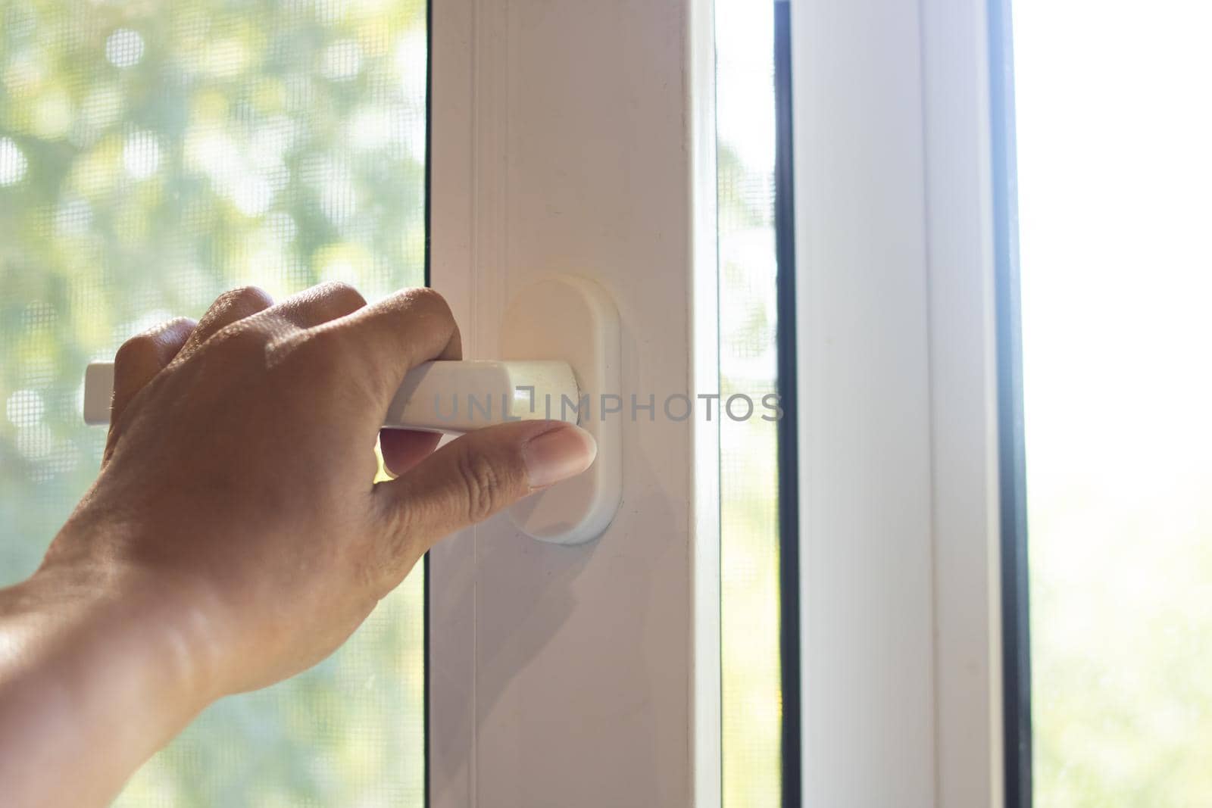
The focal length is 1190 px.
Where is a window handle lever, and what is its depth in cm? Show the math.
Position in the image: (433, 393)
Endpoints: (84, 396), (575, 393)
Apparent size = √((575 - 84)² + (396 - 393)²) = 491 px
True size ≈ 11.6 cm
Distance from the camera = focal length · true size / apparent size = 1190 · 11.6 / 491 = 28.1 cm
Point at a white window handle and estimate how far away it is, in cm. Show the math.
Position in the image: (516, 395)
Endpoints: (88, 377), (618, 399)
Apparent size = √((618 - 88)² + (399 - 377)²) = 530 px
True size ≈ 13.4 cm
Distance from the camera = focal length · true size / apparent size = 1190 · 13.4 / 530 = 30.1 cm
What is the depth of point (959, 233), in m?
0.34
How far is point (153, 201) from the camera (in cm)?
38.3
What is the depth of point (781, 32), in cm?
34.6
